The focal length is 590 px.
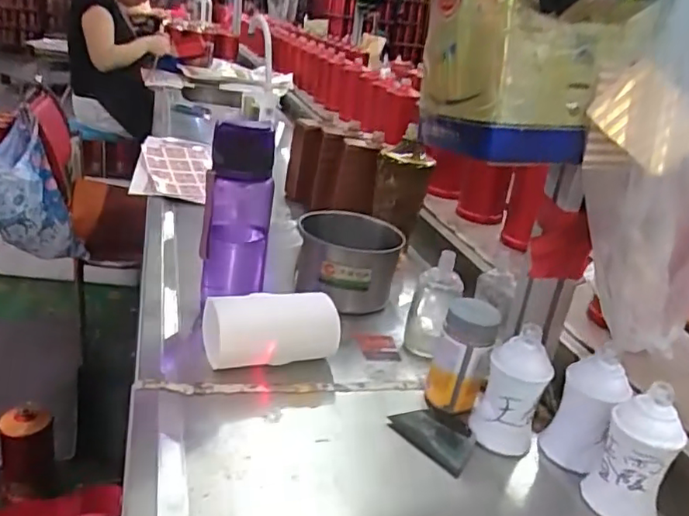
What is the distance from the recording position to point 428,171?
36.87 inches

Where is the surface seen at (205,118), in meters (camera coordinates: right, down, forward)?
(-0.419, -0.422, 1.789)

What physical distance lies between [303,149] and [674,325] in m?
0.766

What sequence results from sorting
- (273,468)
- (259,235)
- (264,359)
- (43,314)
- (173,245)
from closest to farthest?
(273,468), (264,359), (259,235), (173,245), (43,314)

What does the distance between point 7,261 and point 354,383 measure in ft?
6.324

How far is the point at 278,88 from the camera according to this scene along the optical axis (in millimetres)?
2194

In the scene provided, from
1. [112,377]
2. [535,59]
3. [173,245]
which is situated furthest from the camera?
[112,377]

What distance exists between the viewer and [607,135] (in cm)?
45.7

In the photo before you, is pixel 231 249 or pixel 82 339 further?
pixel 82 339

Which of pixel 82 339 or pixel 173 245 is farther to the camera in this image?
pixel 82 339

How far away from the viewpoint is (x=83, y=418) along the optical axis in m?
1.734

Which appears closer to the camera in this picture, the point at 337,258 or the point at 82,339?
the point at 337,258

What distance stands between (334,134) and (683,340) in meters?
0.632

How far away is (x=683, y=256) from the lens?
440 mm

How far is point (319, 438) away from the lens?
52.6 cm

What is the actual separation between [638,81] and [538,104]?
3.26 inches

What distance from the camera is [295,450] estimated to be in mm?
505

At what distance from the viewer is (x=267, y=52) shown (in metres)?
2.627

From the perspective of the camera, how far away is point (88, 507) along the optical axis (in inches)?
30.24

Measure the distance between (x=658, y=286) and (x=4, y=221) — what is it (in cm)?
124.0

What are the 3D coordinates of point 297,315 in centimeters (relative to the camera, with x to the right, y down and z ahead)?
(-4.8, 6.0, 61.3)

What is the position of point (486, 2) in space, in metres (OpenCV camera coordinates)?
(0.104, -0.187, 0.435)

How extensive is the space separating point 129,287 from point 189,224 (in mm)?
1088
